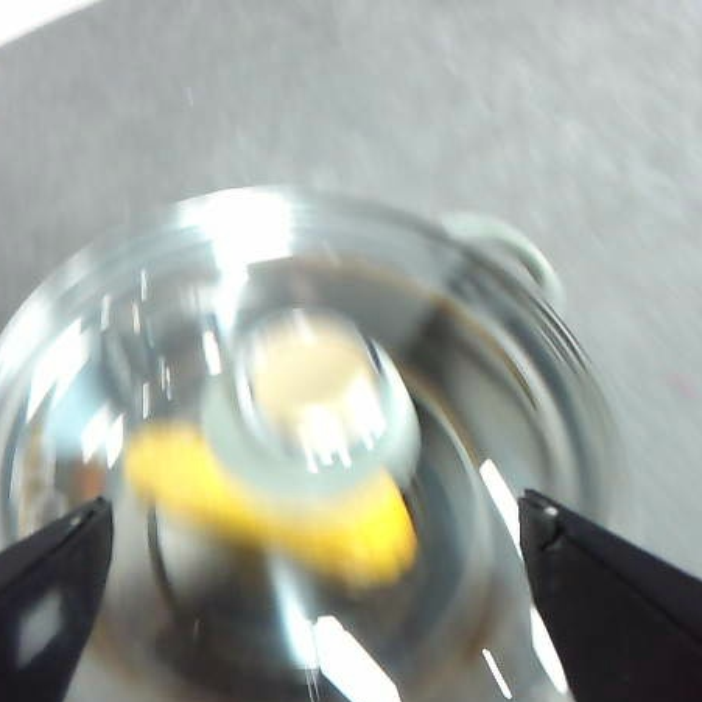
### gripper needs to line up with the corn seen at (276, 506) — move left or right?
Left

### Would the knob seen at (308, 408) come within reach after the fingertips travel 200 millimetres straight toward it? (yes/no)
Yes

